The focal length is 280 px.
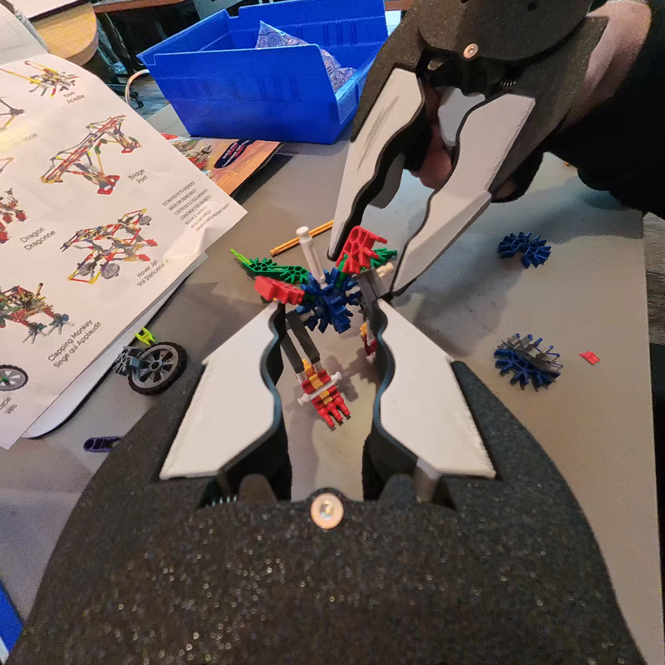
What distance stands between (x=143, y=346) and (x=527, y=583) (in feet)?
0.923

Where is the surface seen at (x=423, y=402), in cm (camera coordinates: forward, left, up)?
(7.8, -2.5, -2.0)

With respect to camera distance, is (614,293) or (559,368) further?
(614,293)

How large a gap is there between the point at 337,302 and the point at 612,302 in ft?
0.699

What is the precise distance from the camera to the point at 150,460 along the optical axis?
6.4 cm

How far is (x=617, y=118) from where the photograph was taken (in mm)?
188

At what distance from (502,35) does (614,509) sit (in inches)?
9.23

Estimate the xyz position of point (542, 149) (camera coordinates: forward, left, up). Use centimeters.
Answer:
(13.8, -10.4, 9.0)

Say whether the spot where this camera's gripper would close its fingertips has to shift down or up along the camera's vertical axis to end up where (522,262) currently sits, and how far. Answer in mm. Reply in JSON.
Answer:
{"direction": "up", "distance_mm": 44}

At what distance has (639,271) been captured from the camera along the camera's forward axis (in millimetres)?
215

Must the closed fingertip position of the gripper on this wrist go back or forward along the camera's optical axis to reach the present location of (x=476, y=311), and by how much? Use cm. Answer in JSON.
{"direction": "forward", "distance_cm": 6.6}

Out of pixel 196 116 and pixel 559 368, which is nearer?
pixel 559 368

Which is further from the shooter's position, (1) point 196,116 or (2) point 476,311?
(1) point 196,116

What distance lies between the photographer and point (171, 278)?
0.519 ft

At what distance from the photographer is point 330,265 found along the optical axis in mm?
264

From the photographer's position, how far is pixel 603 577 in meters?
0.046

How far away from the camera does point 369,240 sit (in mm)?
134

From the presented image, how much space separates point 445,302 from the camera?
8.88 inches

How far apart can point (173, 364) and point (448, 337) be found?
0.704 feet

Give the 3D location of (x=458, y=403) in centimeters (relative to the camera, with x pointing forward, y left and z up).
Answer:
(7.8, -3.5, -2.0)

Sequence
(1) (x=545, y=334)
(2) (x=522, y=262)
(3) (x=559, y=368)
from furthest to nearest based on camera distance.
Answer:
(2) (x=522, y=262) → (1) (x=545, y=334) → (3) (x=559, y=368)

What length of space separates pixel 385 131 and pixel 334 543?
0.179 m

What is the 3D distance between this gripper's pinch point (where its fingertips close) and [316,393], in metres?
0.054

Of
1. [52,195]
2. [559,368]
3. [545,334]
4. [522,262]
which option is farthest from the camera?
[522,262]

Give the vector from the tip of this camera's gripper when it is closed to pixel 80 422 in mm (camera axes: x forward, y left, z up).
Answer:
(62, 194, -84)

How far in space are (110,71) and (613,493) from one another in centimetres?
440.2

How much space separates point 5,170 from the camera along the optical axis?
0.435ft
